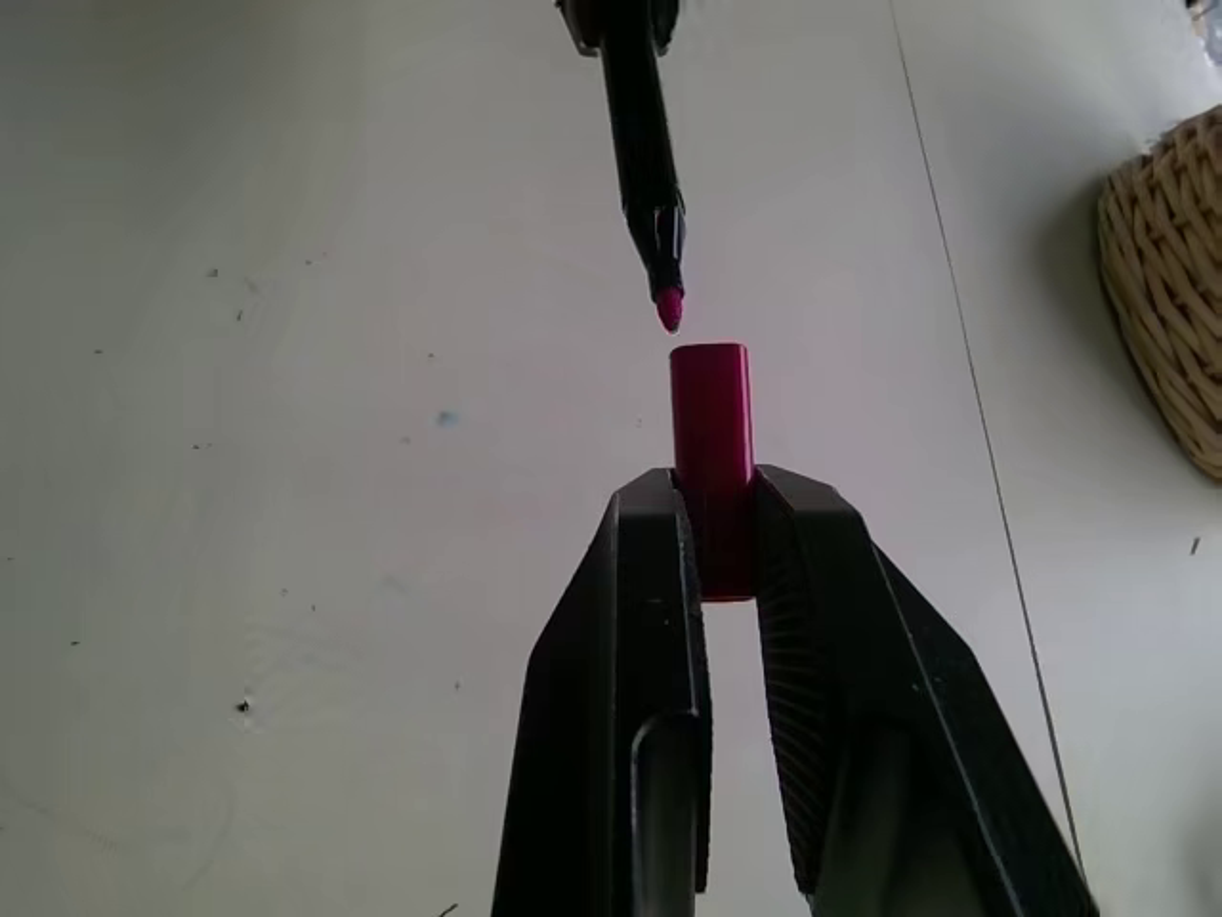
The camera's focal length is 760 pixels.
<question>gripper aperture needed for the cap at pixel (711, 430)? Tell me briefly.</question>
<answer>Something like 1.0 centimetres.</answer>
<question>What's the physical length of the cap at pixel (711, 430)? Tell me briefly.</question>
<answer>Looks like 3.4 centimetres.</answer>
